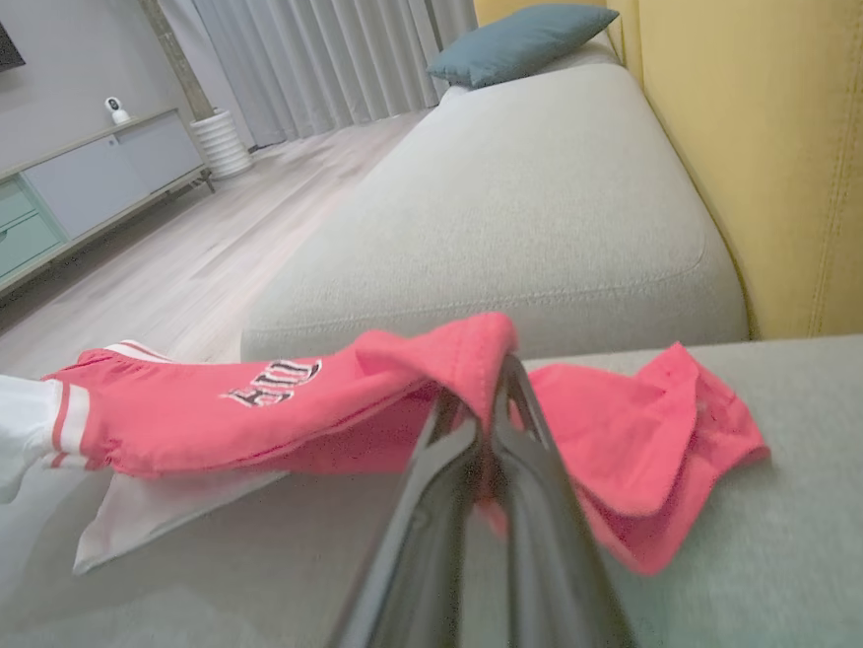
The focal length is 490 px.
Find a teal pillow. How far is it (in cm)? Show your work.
Position in the image: (504, 49)
Opposite edges: (441, 78), (603, 7)
Size in the image = √((603 − 441)² + (78 − 7)²) = 177 px
Real size ≈ 51.9 cm
Depth = focal length × real size / size in the image = 490 × 51.9 / 177 = 143.7 cm
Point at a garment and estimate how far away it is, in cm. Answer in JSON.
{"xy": [154, 417], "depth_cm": 25.8}
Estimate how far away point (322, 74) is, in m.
3.461
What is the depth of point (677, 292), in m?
0.442
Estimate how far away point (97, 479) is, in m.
0.323
